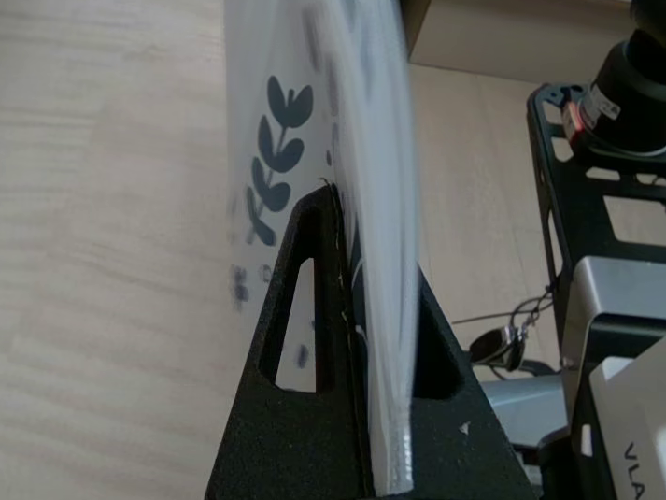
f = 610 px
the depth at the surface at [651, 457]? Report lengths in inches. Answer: ~15 inches.
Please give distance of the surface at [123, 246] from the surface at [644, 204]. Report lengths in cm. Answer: ~48 centimeters.
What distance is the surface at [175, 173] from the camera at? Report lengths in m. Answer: ~0.27 meters.
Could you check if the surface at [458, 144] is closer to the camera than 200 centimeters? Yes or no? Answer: Yes.
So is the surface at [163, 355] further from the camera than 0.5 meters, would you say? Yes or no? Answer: No.
